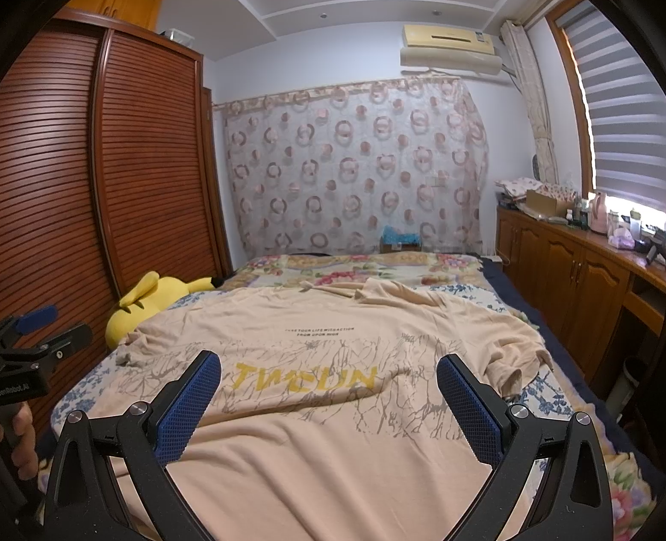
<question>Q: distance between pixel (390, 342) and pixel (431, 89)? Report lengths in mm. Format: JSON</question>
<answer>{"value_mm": 2191}</answer>
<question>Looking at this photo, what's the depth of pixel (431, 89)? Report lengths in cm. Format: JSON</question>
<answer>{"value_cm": 168.9}</answer>
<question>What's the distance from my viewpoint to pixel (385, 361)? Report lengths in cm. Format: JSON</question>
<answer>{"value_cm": 33.8}</answer>
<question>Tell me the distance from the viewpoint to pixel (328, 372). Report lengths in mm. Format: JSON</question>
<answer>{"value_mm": 330}</answer>
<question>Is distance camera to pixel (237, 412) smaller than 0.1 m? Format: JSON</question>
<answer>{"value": false}</answer>
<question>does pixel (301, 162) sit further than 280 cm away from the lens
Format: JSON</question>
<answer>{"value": false}</answer>
